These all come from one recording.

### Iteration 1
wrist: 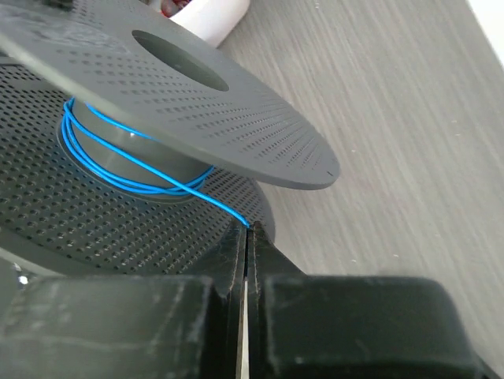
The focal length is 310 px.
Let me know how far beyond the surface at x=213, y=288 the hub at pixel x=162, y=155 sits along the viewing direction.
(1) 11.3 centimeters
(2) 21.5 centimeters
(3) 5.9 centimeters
(1)
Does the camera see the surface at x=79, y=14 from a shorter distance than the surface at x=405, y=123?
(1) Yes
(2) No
(1)
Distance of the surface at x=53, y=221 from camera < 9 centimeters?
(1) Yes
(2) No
(2)
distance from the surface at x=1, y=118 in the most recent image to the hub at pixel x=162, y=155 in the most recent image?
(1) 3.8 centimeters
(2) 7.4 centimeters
(2)

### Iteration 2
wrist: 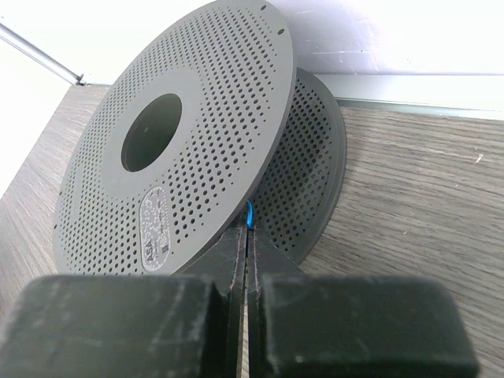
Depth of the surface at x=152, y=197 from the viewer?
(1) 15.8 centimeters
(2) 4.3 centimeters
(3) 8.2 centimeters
(1)
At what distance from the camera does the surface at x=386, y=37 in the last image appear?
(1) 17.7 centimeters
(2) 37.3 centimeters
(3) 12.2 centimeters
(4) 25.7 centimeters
(1)
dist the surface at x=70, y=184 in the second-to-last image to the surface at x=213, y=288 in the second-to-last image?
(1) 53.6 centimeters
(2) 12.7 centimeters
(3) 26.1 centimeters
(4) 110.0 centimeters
(2)
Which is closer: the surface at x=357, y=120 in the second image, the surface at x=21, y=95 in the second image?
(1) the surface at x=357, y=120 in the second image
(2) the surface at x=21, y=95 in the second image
(1)
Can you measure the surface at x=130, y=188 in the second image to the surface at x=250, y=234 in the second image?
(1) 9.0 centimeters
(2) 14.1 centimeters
(1)
